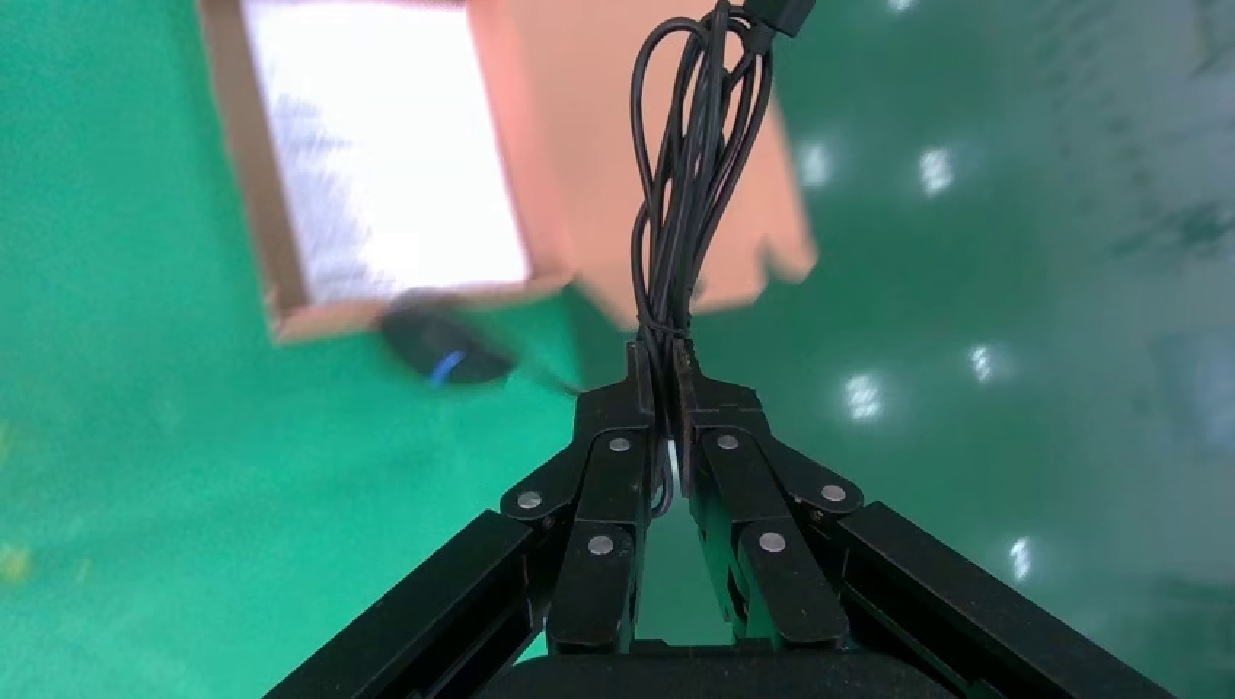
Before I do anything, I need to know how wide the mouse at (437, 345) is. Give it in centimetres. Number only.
4.8

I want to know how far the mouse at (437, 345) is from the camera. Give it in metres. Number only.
0.393

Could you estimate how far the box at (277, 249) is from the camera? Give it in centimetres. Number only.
35.0

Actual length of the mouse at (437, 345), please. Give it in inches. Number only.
2.9

